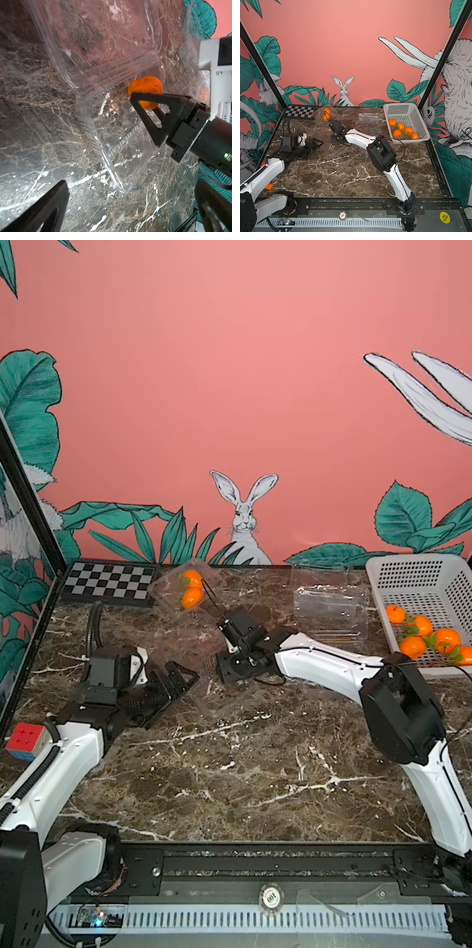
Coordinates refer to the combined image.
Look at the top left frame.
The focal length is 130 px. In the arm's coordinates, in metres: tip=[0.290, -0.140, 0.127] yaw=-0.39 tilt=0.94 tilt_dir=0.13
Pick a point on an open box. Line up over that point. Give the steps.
Open box: at (120, 153)
Where the gripper would land: (64, 151)
Offset right in the picture ≈ 0.100 m
Offset up in the picture ≈ -0.028 m
Picture right, in the arm's axes = (cos(yaw), sin(yaw)) = (cos(-0.39), sin(-0.39)) = (0.925, -0.380)
Picture up, in the arm's axes = (-sin(yaw), cos(yaw)) = (0.380, 0.925)
Move = offset right × picture right + offset up × picture up = 0.100 × (0.925, -0.380) + (-0.028) × (0.380, 0.925) = (0.082, -0.064) m
Target = tip + move = (0.290, -0.140) + (0.082, -0.064) = (0.372, -0.204) m
Distance to move = √(0.082² + (-0.064)²) = 0.104 m
Lined up before moving (within 0.02 m)? 0.104 ≥ 0.02, so no
